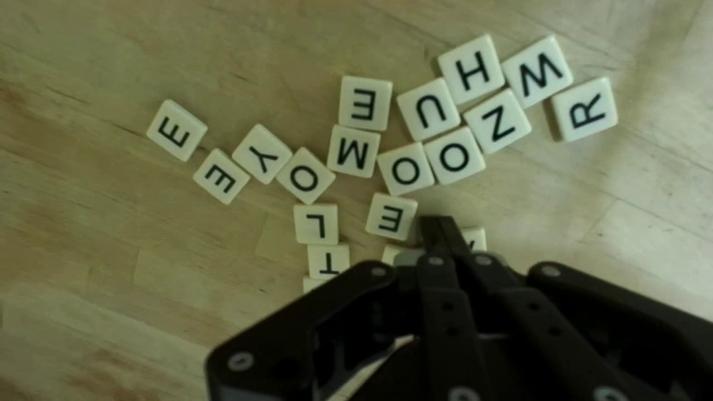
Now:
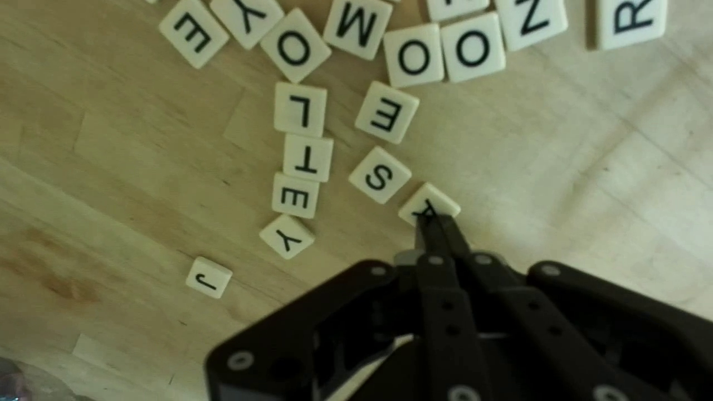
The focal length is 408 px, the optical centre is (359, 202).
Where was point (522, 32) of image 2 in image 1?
[494, 139]
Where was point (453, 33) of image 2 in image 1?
[435, 147]
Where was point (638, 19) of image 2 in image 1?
[591, 114]
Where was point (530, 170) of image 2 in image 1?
[529, 245]
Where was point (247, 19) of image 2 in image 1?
[262, 162]
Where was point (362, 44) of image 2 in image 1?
[360, 167]
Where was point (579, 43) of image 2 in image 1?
[546, 138]
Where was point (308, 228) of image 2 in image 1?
hidden
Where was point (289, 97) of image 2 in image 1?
[306, 216]
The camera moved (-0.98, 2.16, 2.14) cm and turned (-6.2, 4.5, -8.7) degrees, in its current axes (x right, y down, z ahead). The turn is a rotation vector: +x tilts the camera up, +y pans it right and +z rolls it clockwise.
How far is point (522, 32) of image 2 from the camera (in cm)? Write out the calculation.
In image 1: (494, 139)
Lens distortion: small
Corrected for the turn = (494, 139) rotated by (6.2, -4.5, 8.7) degrees = (473, 114)
Disparity in y = 114 - 32 = 82 px
Pixels from centre = 114 - 202 = -88 px
Depth = (focal length * move down - pixels from centre * move ahead) / disparity = (408 * 2.16 - (-88) * 2.14) / 82 = (881.28 - (-188.32)) / 82 = 1069.6 / 82 = 13.0 cm
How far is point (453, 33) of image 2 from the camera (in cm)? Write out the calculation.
In image 1: (435, 147)
Lens distortion: small
Corrected for the turn = (435, 147) rotated by (6.2, -4.5, 8.7) degrees = (414, 112)
Disparity in y = 112 - 33 = 79 px
Pixels from centre = 112 - 202 = -90 px
Depth = (focal length * move down - pixels from centre * move ahead) / disparity = (408 * 2.16 - (-90) * 2.14) / 79 = (881.28 - (-192.6)) / 79 = 1073.88 / 79 = 13.6 cm
